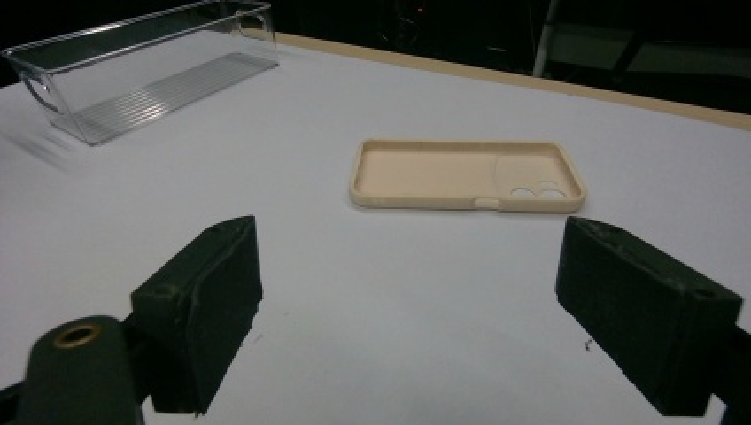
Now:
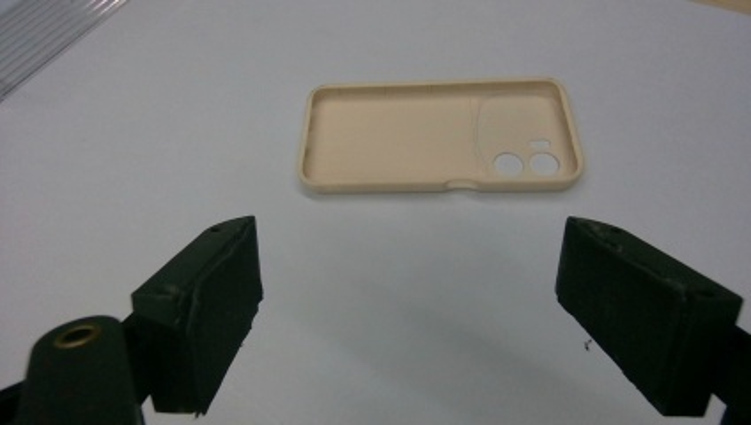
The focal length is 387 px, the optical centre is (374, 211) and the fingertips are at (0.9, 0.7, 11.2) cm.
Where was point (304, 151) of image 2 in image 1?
[354, 180]
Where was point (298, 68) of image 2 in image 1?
[351, 131]
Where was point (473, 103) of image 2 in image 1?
[491, 158]
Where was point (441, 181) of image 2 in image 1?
[471, 197]
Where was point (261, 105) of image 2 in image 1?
[319, 151]
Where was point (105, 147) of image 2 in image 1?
[185, 172]
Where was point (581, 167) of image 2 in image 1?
[584, 192]
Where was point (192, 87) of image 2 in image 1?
[264, 139]
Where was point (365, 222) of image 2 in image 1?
[404, 226]
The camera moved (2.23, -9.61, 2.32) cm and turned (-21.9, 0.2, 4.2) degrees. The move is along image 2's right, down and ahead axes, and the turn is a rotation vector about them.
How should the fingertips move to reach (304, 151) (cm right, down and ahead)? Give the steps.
In image 1: (354, 180)
Lens distortion: small
Corrected for the turn = (354, 180) rotated by (21.9, -0.2, -4.2) degrees = (342, 20)
Disparity in y = 20 - 151 = -131 px
Pixels from centre = 20 - 211 = -191 px
Depth = (focal length * move down - pixels from centre * move ahead) / disparity = (387 * (-9.61) - (-191) * 2.32) / (-131) = (-3719.07 - (-443.12)) / (-131) = -3275.95 / (-131) = 25.0 cm
Right of the camera = (x - centre x) * depth / focal length = (304 - 374) * 25.0 / 387 = -4.5 cm
Down from the camera = (y - centre y) * depth / focal length = (151 - 211) * 25.0 / 387 = -3.9 cm
Offset = (right, down, depth) - fingertips = (-4.5, -3.9, 25.0) - (0.9, 0.7, 11.2) = (-5.4, -4.6, 13.8) cm
Between the fingers? no
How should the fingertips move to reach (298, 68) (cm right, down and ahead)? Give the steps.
In image 1: (351, 131)
Lens distortion: small
Corrected for the turn = (351, 131) rotated by (21.9, -0.2, -4.2) degrees = (333, -43)
Disparity in y = -43 - 68 = -111 px
Pixels from centre = -43 - 211 = -254 px
Depth = (focal length * move down - pixels from centre * move ahead) / disparity = (387 * (-9.61) - (-254) * 2.32) / (-111) = (-3719.07 - (-589.28)) / (-111) = -3129.79 / (-111) = 28.2 cm
Right of the camera = (x - centre x) * depth / focal length = (298 - 374) * 28.2 / 387 = -5.5 cm
Down from the camera = (y - centre y) * depth / focal length = (68 - 211) * 28.2 / 387 = -10.4 cm
Offset = (right, down, depth) - fingertips = (-5.5, -10.4, 28.2) - (0.9, 0.7, 11.2) = (-6.4, -11.1, 17.0) cm
Between the fingers? no
